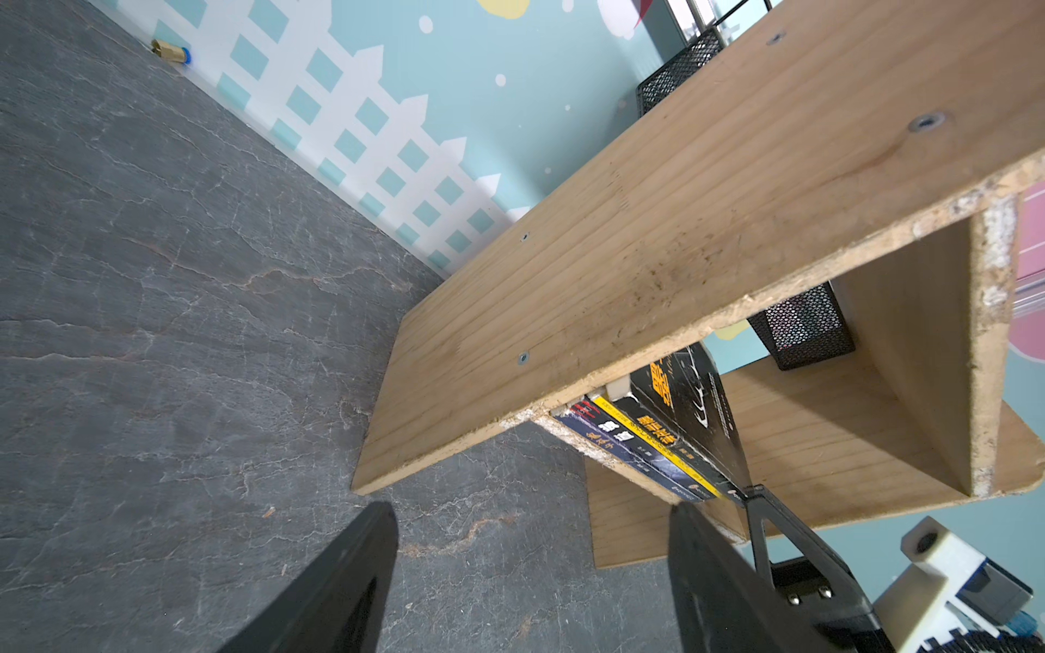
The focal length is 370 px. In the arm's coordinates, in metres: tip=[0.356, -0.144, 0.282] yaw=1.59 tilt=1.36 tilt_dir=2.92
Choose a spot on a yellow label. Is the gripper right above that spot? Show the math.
Yellow label: at (604, 404)
Where the gripper would land: (181, 636)
Error right in the picture ≈ 0.096 m
Error up in the picture ≈ 0.088 m
Picture right, in the arm's axes = (cos(yaw), sin(yaw)) = (cos(1.59), sin(1.59)) = (-0.019, 1.000)
Picture up, in the arm's axes = (-sin(yaw), cos(yaw)) = (-1.000, -0.019)
Move = error right · picture right + error up · picture up = 0.096 · (-0.019, 1.000) + 0.088 · (-1.000, -0.019) = (-0.090, 0.094) m
New position = tip + move = (0.356, -0.144) + (-0.090, 0.094) = (0.266, -0.050) m
Distance to move = √((-0.090)² + 0.094²) = 0.130 m
Lined up (within 0.02 m)? 0.130 ≥ 0.02, so no
